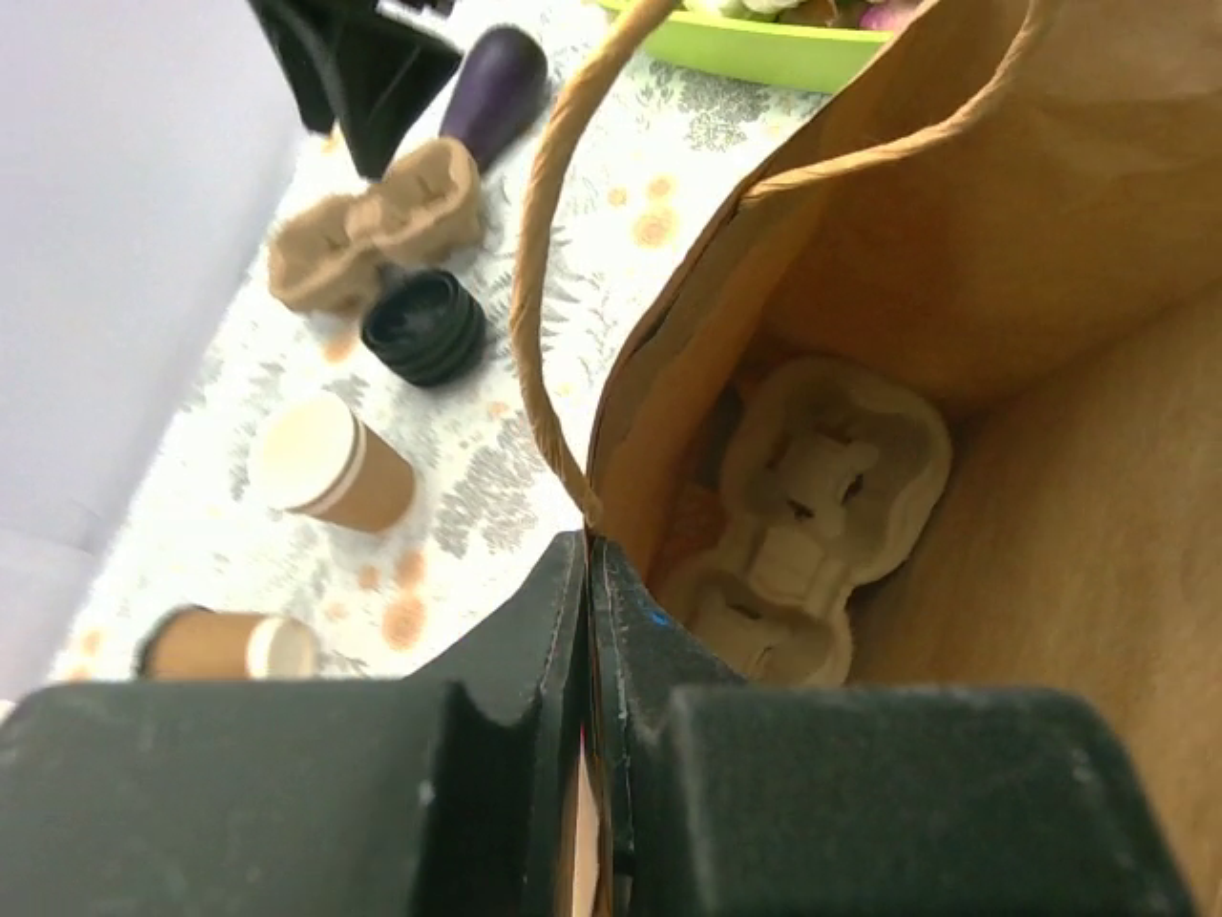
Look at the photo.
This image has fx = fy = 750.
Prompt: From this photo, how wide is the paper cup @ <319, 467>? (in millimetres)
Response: 75 millimetres

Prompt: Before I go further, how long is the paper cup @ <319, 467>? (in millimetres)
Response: 116 millimetres

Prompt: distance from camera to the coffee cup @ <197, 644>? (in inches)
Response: 20.8 inches

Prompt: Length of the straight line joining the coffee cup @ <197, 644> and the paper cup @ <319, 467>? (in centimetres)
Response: 15.9 centimetres

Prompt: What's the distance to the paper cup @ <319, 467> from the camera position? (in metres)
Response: 0.508 metres

